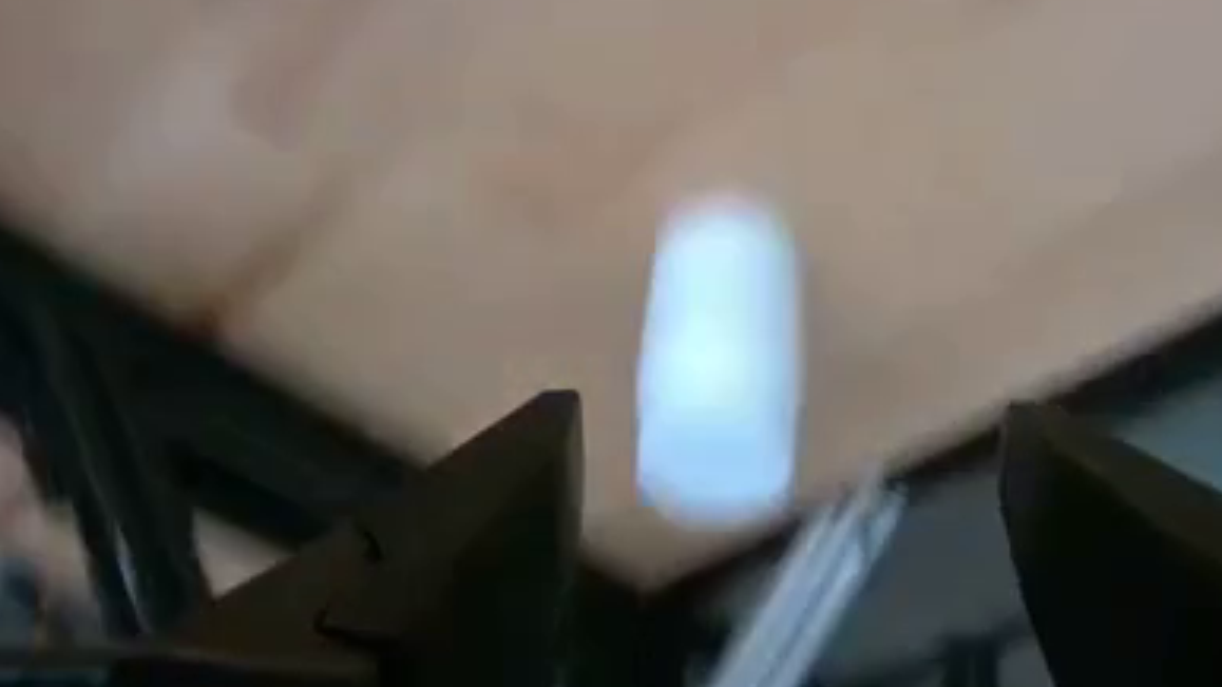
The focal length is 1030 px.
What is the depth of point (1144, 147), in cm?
26.3
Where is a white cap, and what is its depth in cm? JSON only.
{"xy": [723, 365], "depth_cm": 25.1}
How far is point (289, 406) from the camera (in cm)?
33.8
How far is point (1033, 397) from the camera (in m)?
0.33
